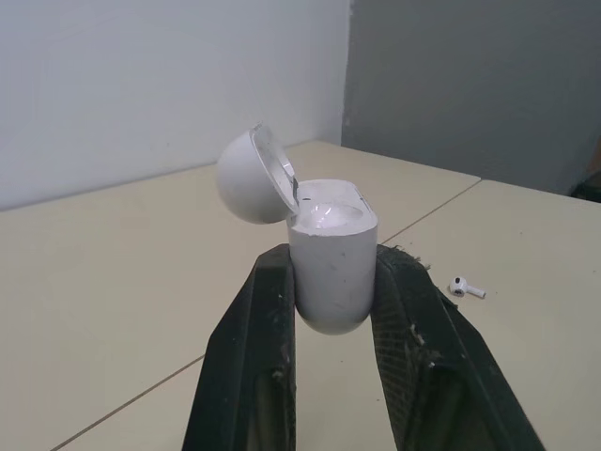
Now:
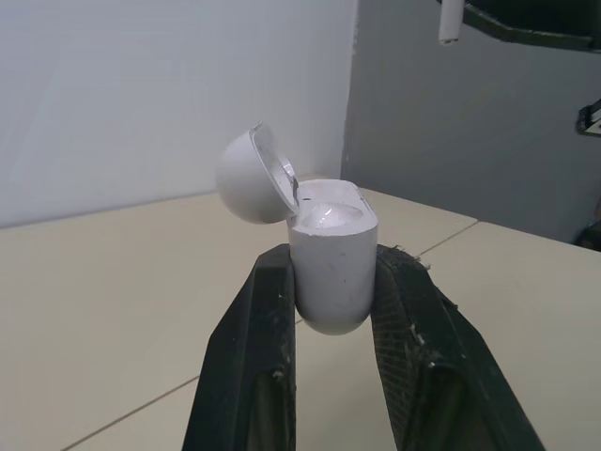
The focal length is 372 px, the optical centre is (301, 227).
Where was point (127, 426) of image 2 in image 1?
[182, 377]
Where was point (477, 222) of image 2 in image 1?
[480, 180]
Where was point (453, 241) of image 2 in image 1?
[458, 200]
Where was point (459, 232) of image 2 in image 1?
[463, 191]
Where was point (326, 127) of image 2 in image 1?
[325, 92]
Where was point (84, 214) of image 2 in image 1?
[95, 189]
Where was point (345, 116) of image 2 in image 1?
[344, 79]
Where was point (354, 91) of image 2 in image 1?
[352, 54]
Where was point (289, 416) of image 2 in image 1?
on the gripper
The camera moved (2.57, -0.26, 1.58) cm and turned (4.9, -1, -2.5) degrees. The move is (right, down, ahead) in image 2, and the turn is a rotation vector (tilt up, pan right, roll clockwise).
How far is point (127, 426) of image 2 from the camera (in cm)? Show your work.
Same point in image 1: (182, 377)
Lens distortion: small
With the camera's turn undone = (182, 377) rotated by (-4.9, 1, 2.5) degrees = (177, 409)
Parallax in x = 177 − 127 = 50 px
Pixels from centre = 177 − 301 = -124 px
Depth = (focal length × move right − pixels from centre × move ahead) / parallax = (372 × 2.57 − (-124) × 1.58) / 50 = (956.04 − (-195.92)) / 50 = 1151.96 / 50 = 23.0 cm
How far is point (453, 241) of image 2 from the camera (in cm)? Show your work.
Same point in image 1: (458, 200)
Lens distortion: small
With the camera's turn undone = (458, 200) rotated by (-4.9, 1, 2.5) degrees = (466, 239)
Parallax in x = 466 − 453 = 13 px
Pixels from centre = 466 − 301 = 165 px
Depth = (focal length × move right − pixels from centre × move ahead) / parallax = (372 × 2.57 − 165 × 1.58) / 13 = (956.04 − 260.7) / 13 = 695.34 / 13 = 53.5 cm
